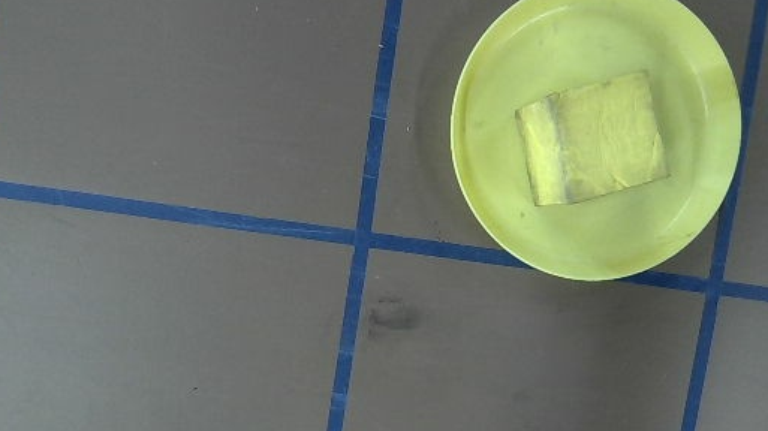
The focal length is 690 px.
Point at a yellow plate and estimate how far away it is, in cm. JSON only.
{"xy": [590, 29], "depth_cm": 43.3}
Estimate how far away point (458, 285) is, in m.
0.45
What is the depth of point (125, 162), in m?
0.42
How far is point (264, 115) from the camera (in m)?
0.43
